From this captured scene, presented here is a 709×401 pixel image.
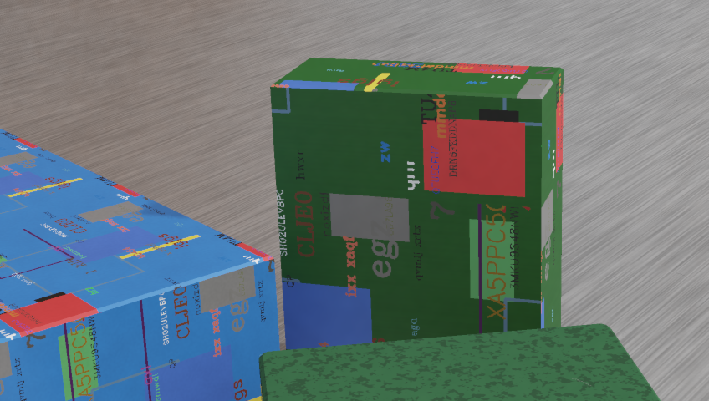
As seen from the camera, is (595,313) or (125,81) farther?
(125,81)

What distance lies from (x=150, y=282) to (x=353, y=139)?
0.067m

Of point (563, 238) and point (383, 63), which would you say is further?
point (563, 238)

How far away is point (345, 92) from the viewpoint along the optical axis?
37.7 cm

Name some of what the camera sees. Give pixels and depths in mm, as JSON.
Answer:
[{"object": "box", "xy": [417, 199], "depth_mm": 381}]

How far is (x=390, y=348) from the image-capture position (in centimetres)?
34.9

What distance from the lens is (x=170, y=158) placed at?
2.075 feet

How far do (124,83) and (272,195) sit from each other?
0.214m

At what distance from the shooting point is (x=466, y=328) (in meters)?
0.389

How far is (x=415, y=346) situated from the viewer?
34.9 centimetres

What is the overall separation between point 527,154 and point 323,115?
0.183 feet

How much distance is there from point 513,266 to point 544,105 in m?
0.044

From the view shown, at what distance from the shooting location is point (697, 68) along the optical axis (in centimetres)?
74.5

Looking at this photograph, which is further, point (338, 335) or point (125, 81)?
point (125, 81)

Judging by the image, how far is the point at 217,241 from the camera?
382 millimetres

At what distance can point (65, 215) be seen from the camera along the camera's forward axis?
40.7cm

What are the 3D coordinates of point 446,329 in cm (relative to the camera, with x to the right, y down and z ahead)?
(2.5, 3.6, 39.1)

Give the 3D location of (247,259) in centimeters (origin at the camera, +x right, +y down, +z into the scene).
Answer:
(-2.8, 1.5, 36.9)
